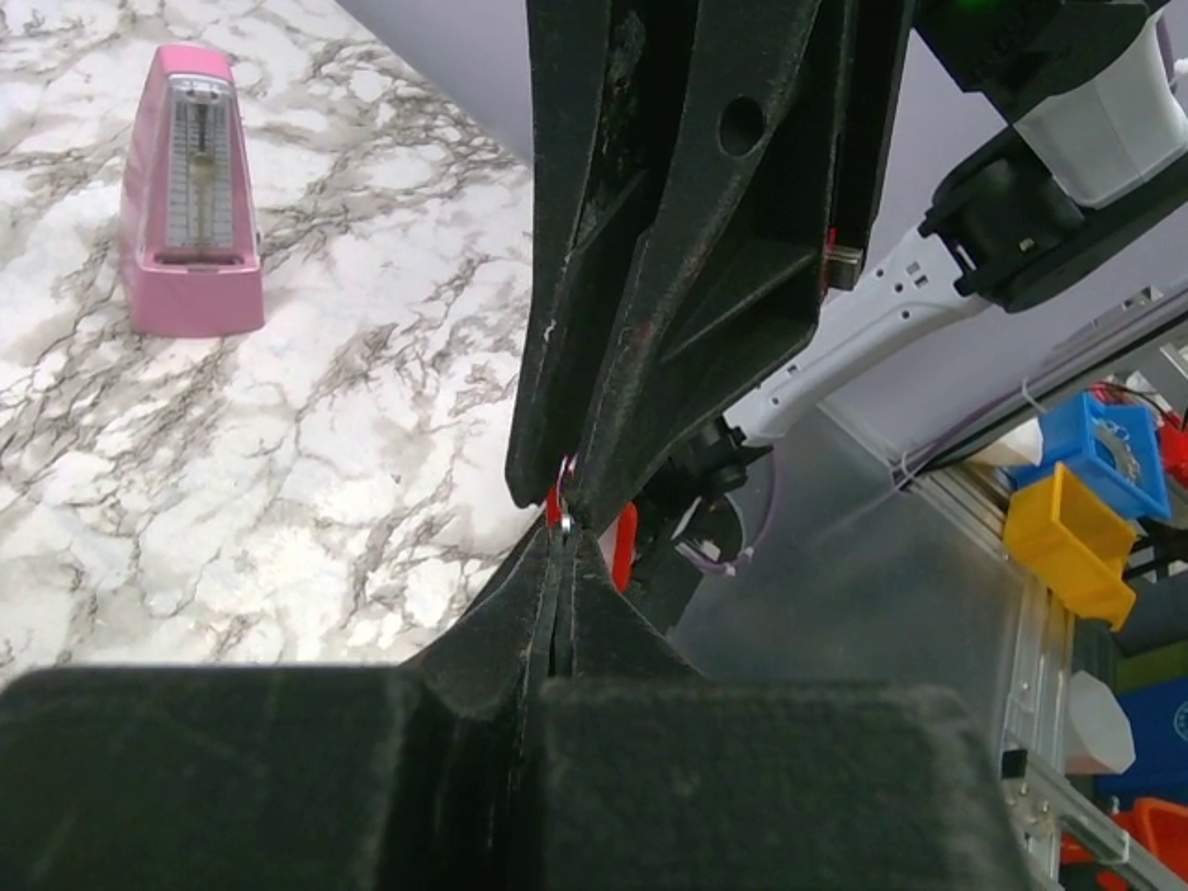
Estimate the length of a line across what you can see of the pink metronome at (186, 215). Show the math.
Real size ≈ 20.7 cm
Edge pixels: (175, 44), (195, 337)
Size in pixels = √((195 - 175)² + (337 - 44)²) = 294 px
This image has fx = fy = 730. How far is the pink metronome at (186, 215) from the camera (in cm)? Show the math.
Distance = focal length × real size / size in pixels = 730 × 20.7 / 294 = 51.4 cm
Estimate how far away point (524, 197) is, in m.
0.812
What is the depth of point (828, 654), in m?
0.705
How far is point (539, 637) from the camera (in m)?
0.090
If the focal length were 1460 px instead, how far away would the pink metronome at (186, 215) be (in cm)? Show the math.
Distance = focal length × real size / size in pixels = 1460 × 20.7 / 294 = 102.8 cm
